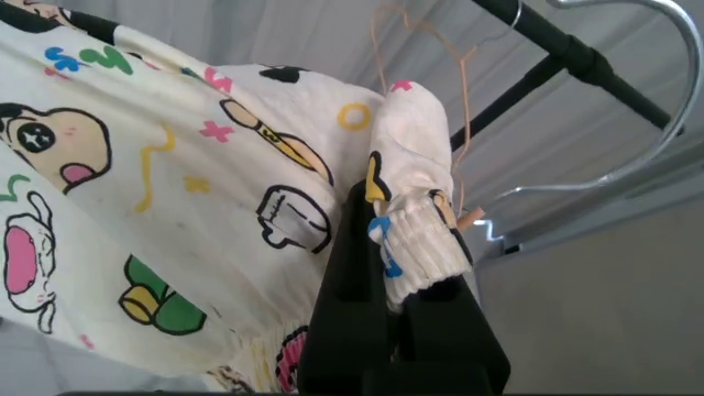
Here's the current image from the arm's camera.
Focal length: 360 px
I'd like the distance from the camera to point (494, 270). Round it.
I'd say 68 in.
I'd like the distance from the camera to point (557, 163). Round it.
I'd say 54 in.
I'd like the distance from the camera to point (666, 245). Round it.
I'd say 46 in.
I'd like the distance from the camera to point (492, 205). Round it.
I'd say 66 in.
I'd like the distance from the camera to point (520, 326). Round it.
I'd say 61 in.
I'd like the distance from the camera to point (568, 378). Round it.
I'd say 52 in.
